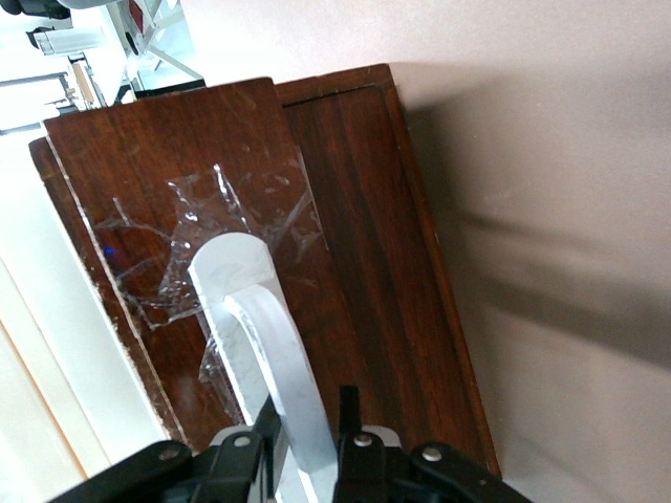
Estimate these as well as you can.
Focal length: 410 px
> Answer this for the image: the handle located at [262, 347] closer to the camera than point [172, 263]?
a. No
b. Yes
b
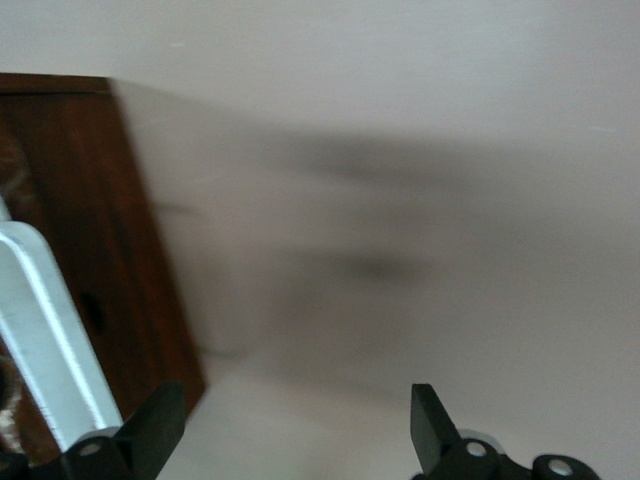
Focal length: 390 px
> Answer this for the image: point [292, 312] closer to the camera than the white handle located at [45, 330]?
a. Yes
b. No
b
